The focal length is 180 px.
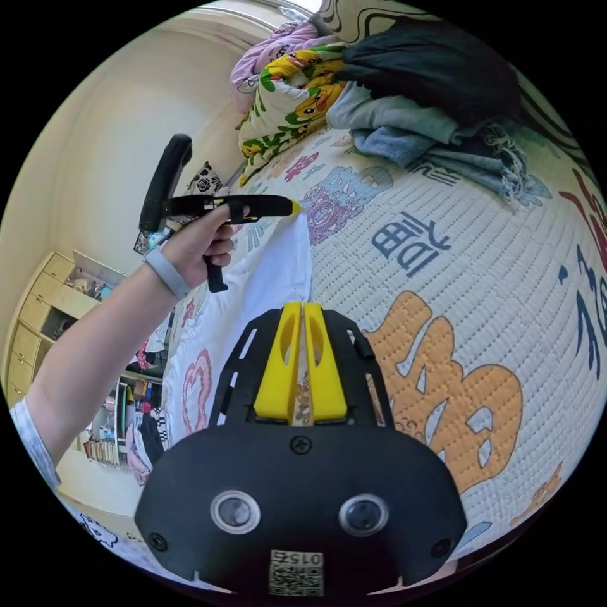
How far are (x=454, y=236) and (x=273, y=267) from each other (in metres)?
0.26

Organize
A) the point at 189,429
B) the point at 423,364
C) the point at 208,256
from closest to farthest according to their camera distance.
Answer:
the point at 423,364 → the point at 208,256 → the point at 189,429

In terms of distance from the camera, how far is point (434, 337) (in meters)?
0.12

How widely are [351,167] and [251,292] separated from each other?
311 millimetres

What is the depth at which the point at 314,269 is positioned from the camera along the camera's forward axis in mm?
232

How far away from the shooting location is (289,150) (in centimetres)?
65.7

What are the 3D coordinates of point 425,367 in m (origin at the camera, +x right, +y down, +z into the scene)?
(0.095, 0.047, 0.113)

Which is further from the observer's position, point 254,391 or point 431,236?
point 431,236

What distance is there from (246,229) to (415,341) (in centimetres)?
53.7

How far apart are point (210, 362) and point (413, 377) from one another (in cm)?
39.4

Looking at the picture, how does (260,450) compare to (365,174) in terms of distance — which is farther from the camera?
(365,174)

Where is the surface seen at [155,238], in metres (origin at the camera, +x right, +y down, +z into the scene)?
(-1.688, -0.791, 1.550)

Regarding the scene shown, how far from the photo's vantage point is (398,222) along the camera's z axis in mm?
171

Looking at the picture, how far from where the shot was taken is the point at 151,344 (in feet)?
4.08

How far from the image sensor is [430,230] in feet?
0.47

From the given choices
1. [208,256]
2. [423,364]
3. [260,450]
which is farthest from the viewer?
[208,256]

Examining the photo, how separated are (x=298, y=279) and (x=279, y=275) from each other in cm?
4.8

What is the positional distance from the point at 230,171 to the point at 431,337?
2.27m

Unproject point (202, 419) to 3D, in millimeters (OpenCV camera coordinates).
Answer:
(-227, 258, 321)

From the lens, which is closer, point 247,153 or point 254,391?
point 254,391

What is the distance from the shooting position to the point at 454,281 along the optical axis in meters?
0.12

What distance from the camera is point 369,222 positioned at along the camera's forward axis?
0.648 ft

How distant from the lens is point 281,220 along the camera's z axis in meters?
0.35
